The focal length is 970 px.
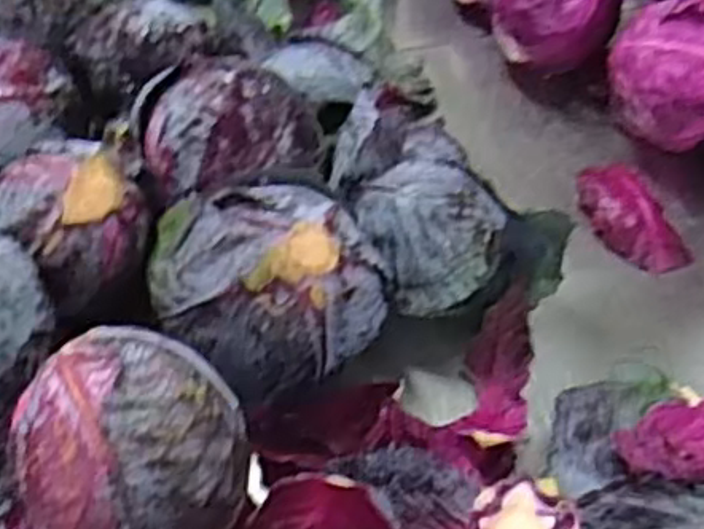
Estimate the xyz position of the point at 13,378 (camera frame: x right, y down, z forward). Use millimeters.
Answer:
(-193, 65, 544)

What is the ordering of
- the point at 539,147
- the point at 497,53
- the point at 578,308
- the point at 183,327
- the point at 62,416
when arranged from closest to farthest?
the point at 62,416 → the point at 183,327 → the point at 578,308 → the point at 539,147 → the point at 497,53

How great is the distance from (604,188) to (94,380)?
1.390 feet

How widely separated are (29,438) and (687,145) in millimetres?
542

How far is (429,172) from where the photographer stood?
0.638 metres

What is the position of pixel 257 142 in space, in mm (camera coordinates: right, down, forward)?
(-62, -79, 633)

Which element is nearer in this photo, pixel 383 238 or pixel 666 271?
pixel 383 238

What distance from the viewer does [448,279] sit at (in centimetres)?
61.2

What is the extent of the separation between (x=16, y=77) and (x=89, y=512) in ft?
1.069

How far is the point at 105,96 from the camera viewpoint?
0.709 metres

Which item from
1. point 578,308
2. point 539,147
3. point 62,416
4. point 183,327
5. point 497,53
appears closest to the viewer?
point 62,416

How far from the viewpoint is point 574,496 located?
55.3cm

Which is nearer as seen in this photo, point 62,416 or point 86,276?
point 62,416

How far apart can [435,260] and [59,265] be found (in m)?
0.232

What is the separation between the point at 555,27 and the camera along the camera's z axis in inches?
31.10

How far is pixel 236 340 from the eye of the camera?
562mm

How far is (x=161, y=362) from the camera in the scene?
1.646ft

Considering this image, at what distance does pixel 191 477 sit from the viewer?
48.2 centimetres

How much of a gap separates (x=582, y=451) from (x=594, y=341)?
0.115m

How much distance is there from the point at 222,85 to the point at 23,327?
0.668ft

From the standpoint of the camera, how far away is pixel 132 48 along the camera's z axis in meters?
0.703

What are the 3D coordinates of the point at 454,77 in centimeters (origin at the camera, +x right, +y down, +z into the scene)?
(9.9, -18.1, 95.3)

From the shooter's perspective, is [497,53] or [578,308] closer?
[578,308]
